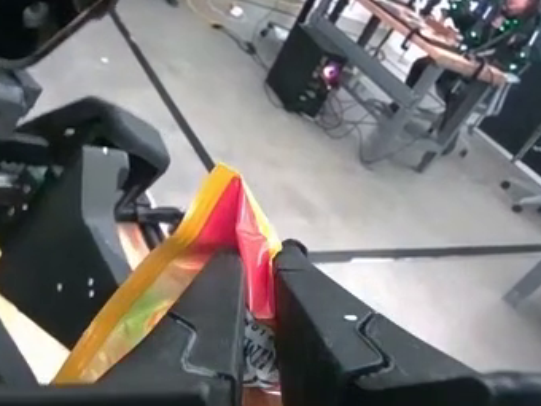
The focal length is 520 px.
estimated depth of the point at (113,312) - 11.0cm
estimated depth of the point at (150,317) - 10.7cm
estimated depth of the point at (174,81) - 319.6cm
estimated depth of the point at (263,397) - 10.1cm
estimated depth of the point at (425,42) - 312.9cm
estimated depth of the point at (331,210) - 284.2cm
